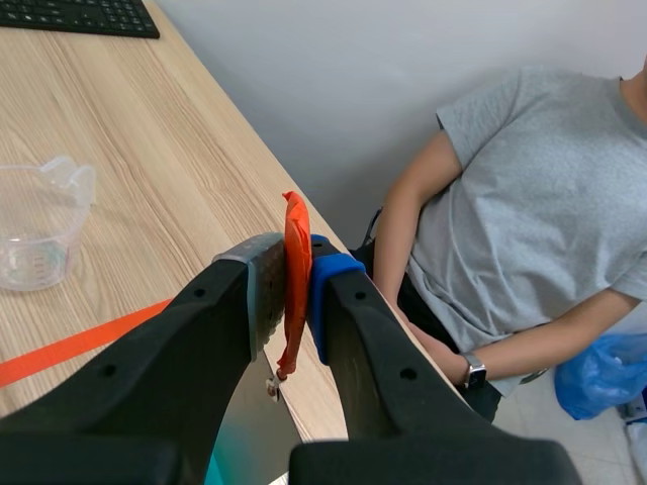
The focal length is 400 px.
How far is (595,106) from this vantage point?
675 millimetres

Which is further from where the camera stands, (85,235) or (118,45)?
(118,45)

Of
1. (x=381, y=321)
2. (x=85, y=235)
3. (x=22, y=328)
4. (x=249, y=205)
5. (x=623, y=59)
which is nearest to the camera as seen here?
(x=381, y=321)

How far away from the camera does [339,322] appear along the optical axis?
0.300 feet

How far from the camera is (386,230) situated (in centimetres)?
79.3

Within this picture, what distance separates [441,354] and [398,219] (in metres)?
0.269

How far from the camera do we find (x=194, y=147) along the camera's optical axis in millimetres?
573

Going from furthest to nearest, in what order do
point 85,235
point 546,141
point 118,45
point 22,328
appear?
point 546,141 → point 118,45 → point 85,235 → point 22,328

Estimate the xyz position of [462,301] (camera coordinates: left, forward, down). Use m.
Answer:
(-0.246, 0.731, 0.113)

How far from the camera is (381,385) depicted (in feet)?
0.210

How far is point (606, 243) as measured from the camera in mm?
676

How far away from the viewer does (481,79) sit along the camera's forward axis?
83.6cm

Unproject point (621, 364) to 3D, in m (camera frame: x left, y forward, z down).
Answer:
(-1.138, 1.523, 0.483)

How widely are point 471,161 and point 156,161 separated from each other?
570 millimetres

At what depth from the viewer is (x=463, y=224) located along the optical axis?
2.442ft

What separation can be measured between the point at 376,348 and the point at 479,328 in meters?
0.718

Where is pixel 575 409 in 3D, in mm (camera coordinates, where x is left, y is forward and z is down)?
(-1000, 1586, 687)

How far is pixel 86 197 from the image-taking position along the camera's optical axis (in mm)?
371

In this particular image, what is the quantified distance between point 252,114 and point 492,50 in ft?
1.787

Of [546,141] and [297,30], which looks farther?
[297,30]

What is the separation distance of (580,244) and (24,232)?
2.639 feet

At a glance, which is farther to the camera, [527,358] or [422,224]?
[422,224]

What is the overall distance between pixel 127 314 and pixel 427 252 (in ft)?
1.821
